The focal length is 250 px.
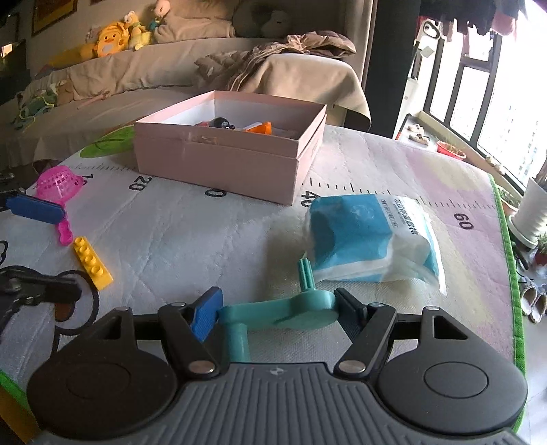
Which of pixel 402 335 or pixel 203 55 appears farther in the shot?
pixel 203 55

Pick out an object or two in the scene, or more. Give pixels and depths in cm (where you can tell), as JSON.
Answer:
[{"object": "quilted white play mat", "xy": [211, 239], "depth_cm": 21.1}, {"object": "pale pink cardboard box", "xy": [219, 161], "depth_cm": 24.3}, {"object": "pink plastic mesh scoop", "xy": [60, 183]}, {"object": "yellow studded building brick", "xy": [92, 263], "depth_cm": 16.2}]

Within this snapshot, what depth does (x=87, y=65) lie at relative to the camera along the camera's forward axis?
1050mm

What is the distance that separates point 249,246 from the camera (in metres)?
0.208

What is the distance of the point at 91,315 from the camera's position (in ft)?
0.456

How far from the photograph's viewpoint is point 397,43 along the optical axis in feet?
2.746

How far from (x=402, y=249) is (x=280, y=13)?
1.455 meters

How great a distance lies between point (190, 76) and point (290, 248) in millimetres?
1304

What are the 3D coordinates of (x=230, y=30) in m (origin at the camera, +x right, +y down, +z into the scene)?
(-0.242, -1.041, 1.008)

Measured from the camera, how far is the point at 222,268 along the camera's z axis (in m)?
0.187

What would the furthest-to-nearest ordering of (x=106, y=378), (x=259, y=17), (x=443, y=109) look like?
(x=443, y=109), (x=259, y=17), (x=106, y=378)

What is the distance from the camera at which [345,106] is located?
61.4 centimetres

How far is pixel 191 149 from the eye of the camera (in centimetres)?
24.3

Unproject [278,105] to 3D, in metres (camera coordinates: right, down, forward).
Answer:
(0.003, -0.200, 0.373)

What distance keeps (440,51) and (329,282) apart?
4.054 m

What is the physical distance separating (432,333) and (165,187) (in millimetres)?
277

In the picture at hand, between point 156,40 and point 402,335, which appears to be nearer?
point 402,335

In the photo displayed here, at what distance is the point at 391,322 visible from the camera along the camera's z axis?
3.05 inches
